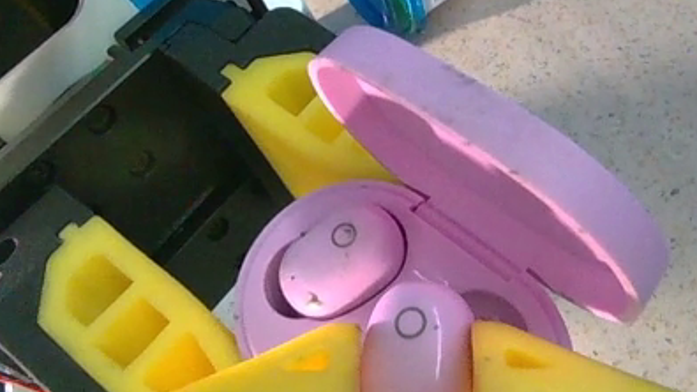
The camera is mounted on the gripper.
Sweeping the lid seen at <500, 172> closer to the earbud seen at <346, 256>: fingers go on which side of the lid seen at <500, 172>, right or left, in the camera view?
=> right
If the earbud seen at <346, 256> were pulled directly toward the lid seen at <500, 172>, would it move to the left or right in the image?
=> right
